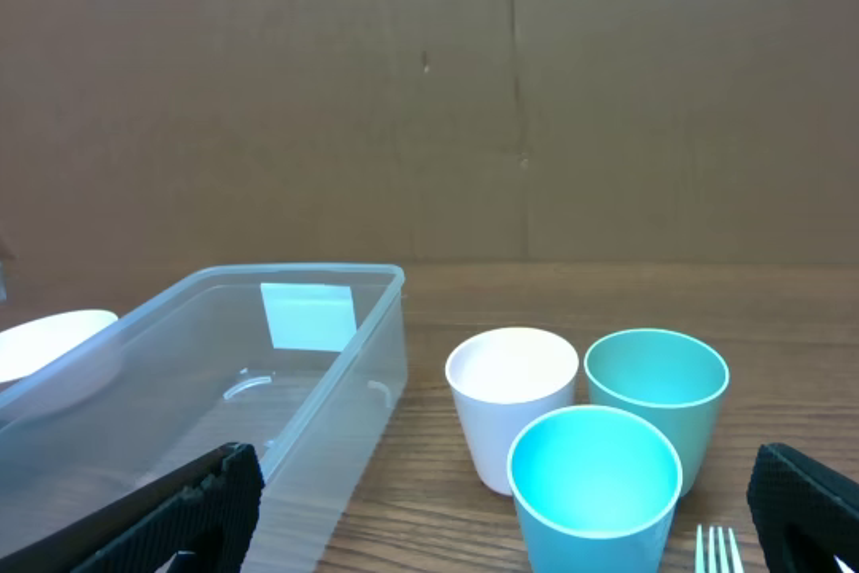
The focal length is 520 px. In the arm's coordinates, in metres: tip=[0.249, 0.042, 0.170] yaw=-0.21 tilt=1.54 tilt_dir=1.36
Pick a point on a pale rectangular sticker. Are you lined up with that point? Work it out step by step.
Pale rectangular sticker: at (304, 315)
Spot straight below the gripper: below the image
Error right in the image ≈ -0.174 m
Error up in the image ≈ 0.304 m
Image right, in the arm's axes = (cos(yaw), sin(yaw)) = (cos(-0.21), sin(-0.21)) = (0.978, -0.208)
Image up, in the arm's axes = (-sin(yaw), cos(yaw)) = (0.208, 0.978)
Move = error right × image right + error up × image up = -0.174 × (0.978, -0.208) + 0.304 × (0.208, 0.978) = (-0.107, 0.334) m
Target = tip + move = (0.249, 0.042) + (-0.107, 0.334) = (0.142, 0.376) m
Length of the move = √((-0.107)² + 0.334²) = 0.351 m
Lined up (within 0.02 m)? 0.351 ≥ 0.02, so no
